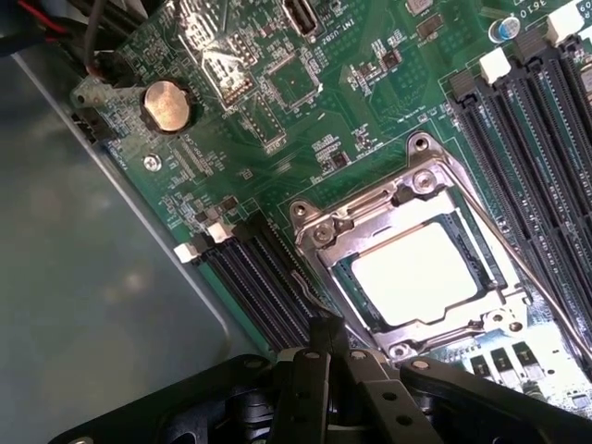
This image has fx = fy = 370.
Query: Say the depth of pixel (431, 246). In cm, please. Answer in JSON.
Result: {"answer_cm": 14.6}
Query: what is distance of pixel (219, 389) to the camera
In cm, please. Answer in JSON.
Result: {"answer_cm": 9.2}
Query: Need depth of pixel (382, 22) from the camera. In cm, please. Answer in JSON.
Result: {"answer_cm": 12.5}
Query: how far is it pixel (382, 22) to pixel (185, 154)
In cm, please. Answer in JSON.
Result: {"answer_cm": 9.4}
